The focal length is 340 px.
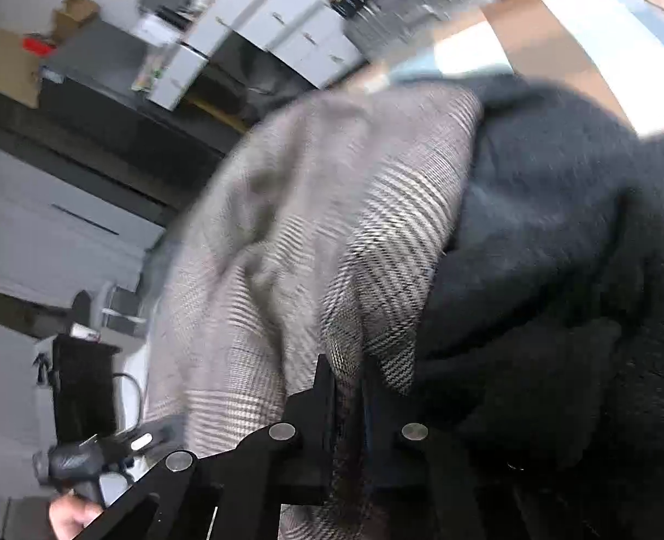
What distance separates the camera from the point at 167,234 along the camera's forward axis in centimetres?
238.5

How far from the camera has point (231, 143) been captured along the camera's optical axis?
1603 mm

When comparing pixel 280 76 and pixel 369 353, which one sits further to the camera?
pixel 280 76

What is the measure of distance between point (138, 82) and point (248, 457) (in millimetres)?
1665

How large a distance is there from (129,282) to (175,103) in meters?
1.927

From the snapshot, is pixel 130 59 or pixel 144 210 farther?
pixel 144 210

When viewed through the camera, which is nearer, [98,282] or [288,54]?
[288,54]

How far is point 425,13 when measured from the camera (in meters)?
0.679

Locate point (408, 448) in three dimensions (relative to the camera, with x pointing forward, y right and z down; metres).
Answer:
(0.070, 0.017, 0.041)

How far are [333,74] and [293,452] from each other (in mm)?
1348

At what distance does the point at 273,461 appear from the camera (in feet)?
0.219

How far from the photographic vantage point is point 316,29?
0.968m

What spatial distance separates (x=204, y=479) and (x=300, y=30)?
1.277 m

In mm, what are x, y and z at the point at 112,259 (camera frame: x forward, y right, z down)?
(2506, -1910, -98)

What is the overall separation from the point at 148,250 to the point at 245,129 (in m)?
1.720

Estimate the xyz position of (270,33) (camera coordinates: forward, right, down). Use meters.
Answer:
(0.978, -0.229, -0.842)

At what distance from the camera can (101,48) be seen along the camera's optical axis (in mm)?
1122

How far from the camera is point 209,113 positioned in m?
1.480

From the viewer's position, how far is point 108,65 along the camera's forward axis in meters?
1.160

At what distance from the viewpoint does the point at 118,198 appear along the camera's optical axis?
2017mm

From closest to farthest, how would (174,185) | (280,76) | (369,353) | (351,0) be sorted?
1. (369,353)
2. (351,0)
3. (280,76)
4. (174,185)

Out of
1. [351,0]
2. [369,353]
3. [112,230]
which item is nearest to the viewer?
[369,353]

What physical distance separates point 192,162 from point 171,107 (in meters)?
0.386
